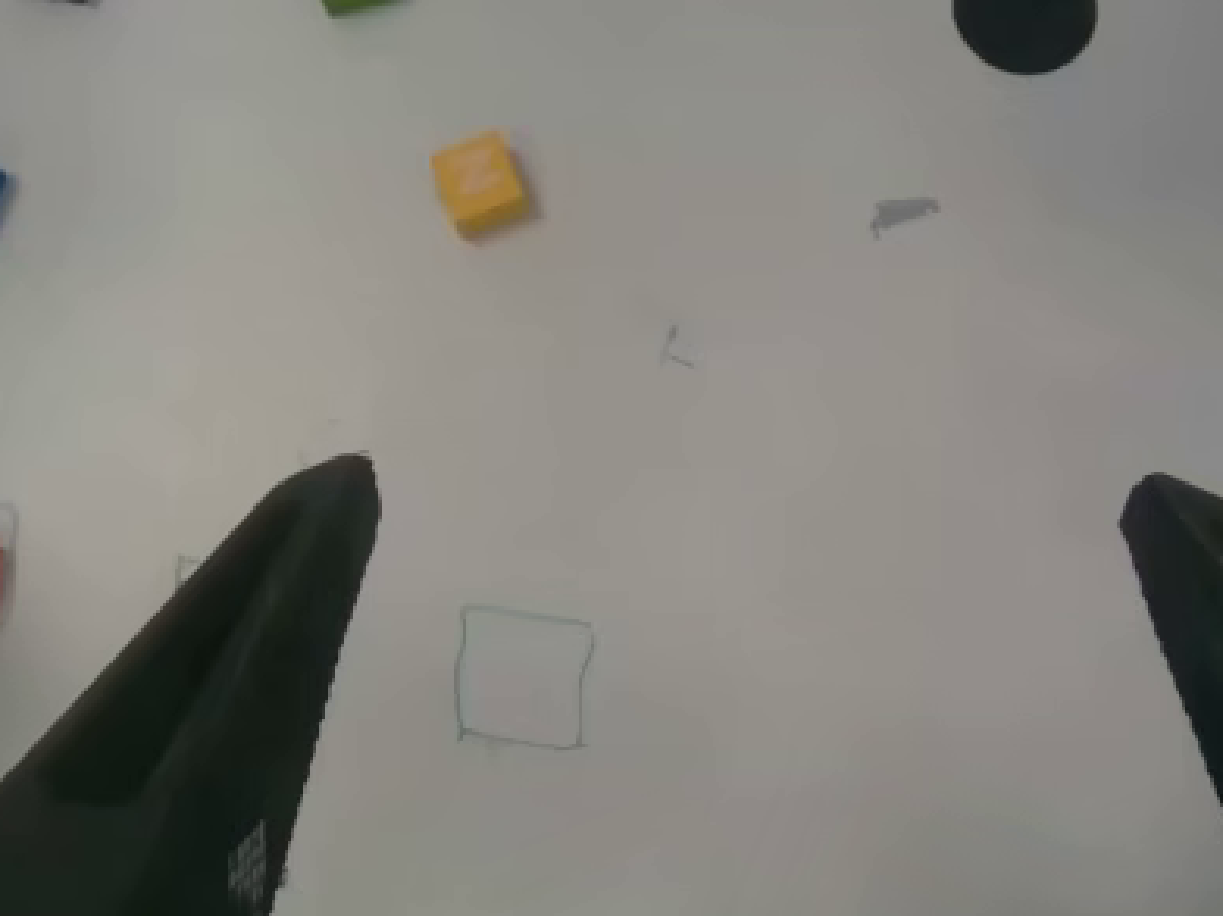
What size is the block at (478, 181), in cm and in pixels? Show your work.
Physical span ≈ 3.3 cm
Endpoints: (463, 145), (497, 226)
Apparent span = sqrt((497 - 463)^2 + (226 - 145)^2) = 88 px
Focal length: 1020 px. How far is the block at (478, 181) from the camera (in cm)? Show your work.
Distance from the camera = focal length * physical span / apparent span = 1020 * 3.3 / 88 = 38.2 cm
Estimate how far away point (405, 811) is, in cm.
37.6
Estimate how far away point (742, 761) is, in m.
0.379
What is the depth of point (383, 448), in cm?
39.1
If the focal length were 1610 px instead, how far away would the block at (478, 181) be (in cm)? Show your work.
Distance from the camera = focal length * physical span / apparent span = 1610 * 3.3 / 88 = 60.4 cm
